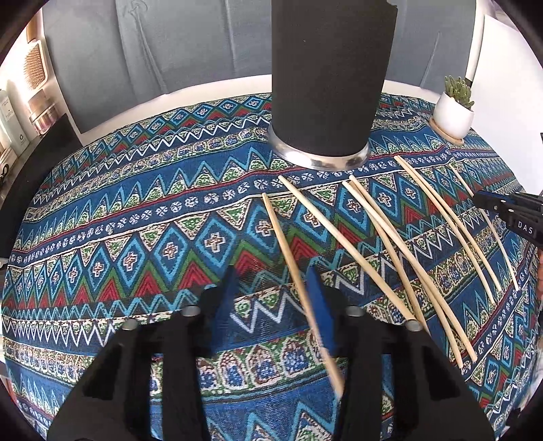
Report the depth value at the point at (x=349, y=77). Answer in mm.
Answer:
That's 120 mm.
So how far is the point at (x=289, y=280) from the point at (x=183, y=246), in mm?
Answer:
About 78 mm, straight-line.
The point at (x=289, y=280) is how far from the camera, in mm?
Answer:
128 mm.
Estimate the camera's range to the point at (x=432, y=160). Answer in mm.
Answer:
207 mm, roughly.
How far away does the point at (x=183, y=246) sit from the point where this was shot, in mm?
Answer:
Roughly 141 mm.
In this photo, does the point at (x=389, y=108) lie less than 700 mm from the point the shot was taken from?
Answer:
yes
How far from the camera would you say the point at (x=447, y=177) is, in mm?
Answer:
It's 190 mm away.
